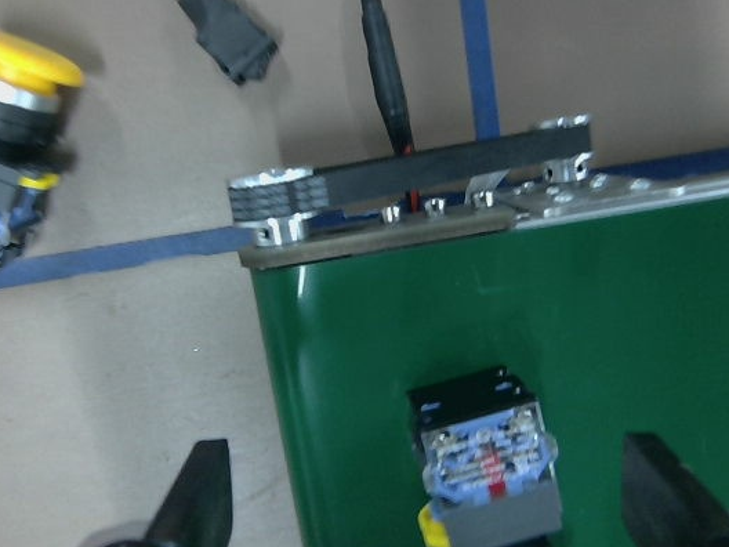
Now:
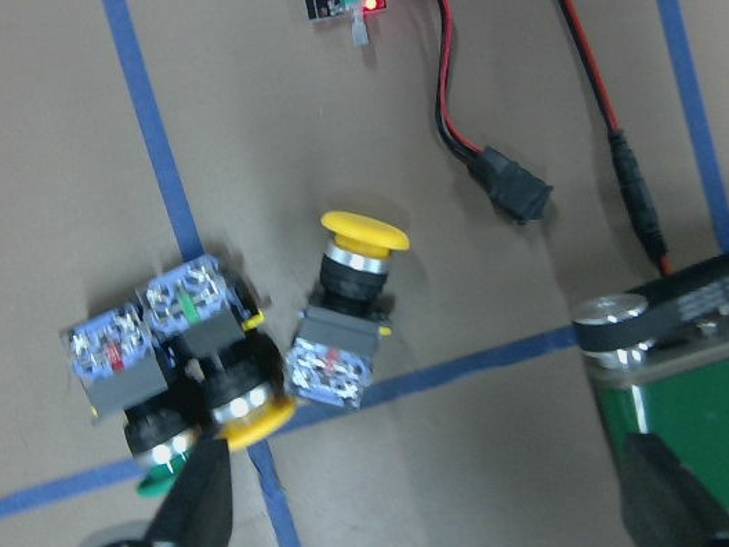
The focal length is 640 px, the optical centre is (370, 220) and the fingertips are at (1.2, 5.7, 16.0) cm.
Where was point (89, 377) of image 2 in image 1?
out of view
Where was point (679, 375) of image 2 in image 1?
[340, 259]
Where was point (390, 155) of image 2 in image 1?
out of view
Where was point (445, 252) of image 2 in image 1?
[145, 105]
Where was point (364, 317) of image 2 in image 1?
[8, 163]
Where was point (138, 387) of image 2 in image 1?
out of view
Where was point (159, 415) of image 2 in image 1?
out of view
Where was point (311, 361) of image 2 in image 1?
out of view
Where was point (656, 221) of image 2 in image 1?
[403, 100]
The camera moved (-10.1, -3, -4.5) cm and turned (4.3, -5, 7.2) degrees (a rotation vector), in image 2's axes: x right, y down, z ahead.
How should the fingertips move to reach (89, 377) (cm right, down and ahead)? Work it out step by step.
Match in image 1: out of view, so can't triangulate
Depth by eye ≈ 26.4 cm
Right of the camera = (x - centre x) · depth / focal length = (89 - 370) · 26.4 / 640 = -11.6 cm
Down from the camera = (y - centre y) · depth / focal length = (377 - 220) · 26.4 / 640 = 6.5 cm
Offset = (right, down, depth) - fingertips = (-11.6, 6.5, 26.4) - (1.2, 5.7, 16.0) = (-12.8, 0.8, 10.4) cm
Between the fingers? no
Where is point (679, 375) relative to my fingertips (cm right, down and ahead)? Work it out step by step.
Match in image 1: (340, 259)
Lens distortion: small
With the camera's turn undone = (340, 259) rotated by (-4.3, 5, -7.2) degrees = (404, 307)
Shift in x = 404 - 679 = -275 px
Pixels from centre = 404 - 370 = 34 px
Depth = (focal length · move right - pixels from centre · move ahead) / shift = (640 · (-10.1) - 34 · (-4.5)) / (-275) = (-6464 - (-153)) / (-275) = -6311 / (-275) = 22.9 cm
Right of the camera = (x - centre x) · depth / focal length = (679 - 370) · 22.9 / 640 = 11.1 cm
Down from the camera = (y - centre y) · depth / focal length = (375 - 220) · 22.9 / 640 = 5.5 cm
Offset = (right, down, depth) - fingertips = (11.1, 5.5, 22.9) - (1.2, 5.7, 16.0) = (9.9, -0.2, 6.9) cm
Between the fingers? no
